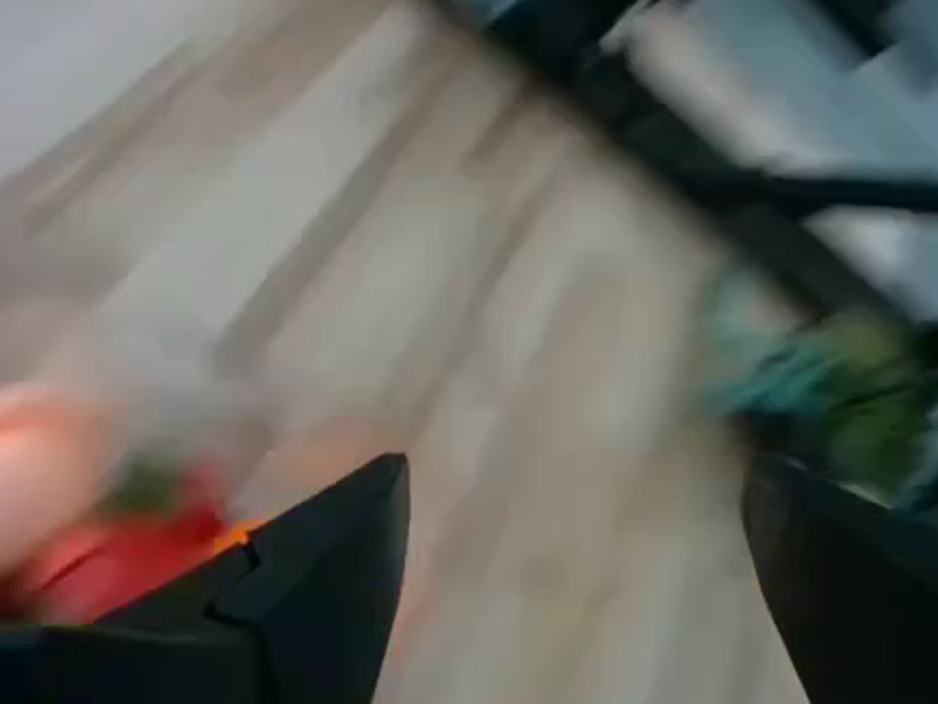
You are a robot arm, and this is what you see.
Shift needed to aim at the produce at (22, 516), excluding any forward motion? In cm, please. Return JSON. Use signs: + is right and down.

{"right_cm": -15.8, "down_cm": 5.9}

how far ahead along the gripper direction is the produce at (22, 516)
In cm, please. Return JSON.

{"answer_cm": 8.2}

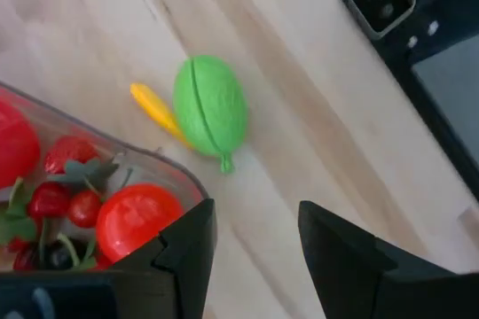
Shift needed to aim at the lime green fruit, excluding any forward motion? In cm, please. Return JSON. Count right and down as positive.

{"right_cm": -2.4, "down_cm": -2.8}

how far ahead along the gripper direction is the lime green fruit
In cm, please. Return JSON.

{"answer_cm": 8.4}

